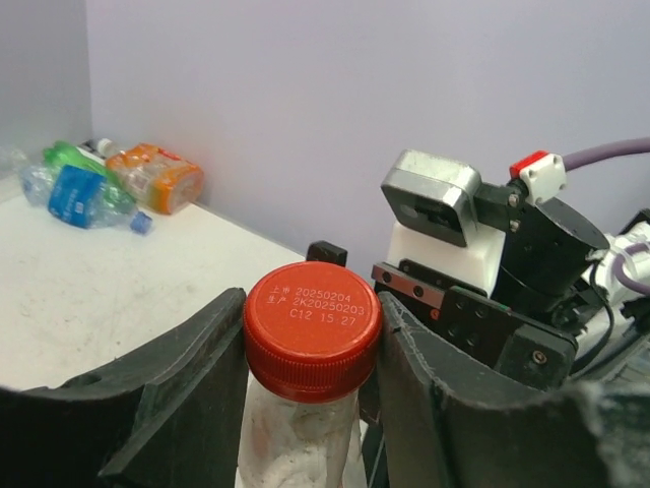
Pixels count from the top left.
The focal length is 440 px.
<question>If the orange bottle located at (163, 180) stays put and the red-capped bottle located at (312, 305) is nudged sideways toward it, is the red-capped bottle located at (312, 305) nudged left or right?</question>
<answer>Left.</answer>
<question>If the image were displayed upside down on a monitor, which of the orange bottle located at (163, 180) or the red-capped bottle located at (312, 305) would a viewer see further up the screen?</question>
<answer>The red-capped bottle.</answer>
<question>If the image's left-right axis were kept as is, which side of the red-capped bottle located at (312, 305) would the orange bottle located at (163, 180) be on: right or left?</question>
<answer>Left.</answer>
